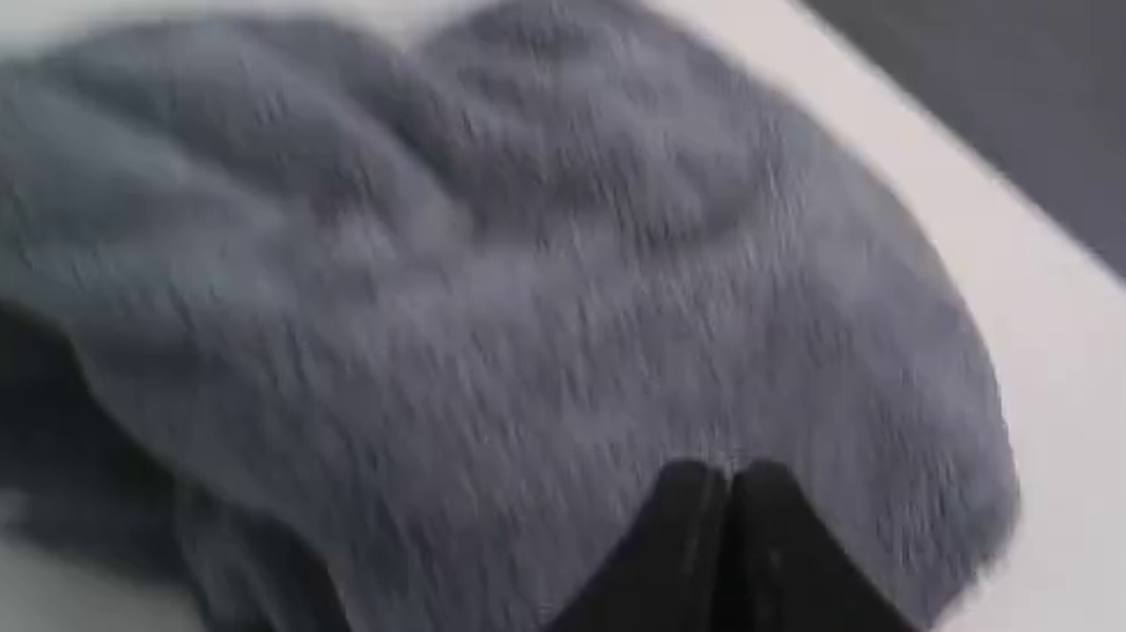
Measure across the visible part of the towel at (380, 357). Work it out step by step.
Physical size ≈ 19.3 cm
Edges: (86, 426), (920, 233)
Size in pixels = √((920 − 86)² + (426 − 233)²) = 856 px
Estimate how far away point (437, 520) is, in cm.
17.2
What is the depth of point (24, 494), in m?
0.249
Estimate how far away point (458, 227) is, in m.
0.232
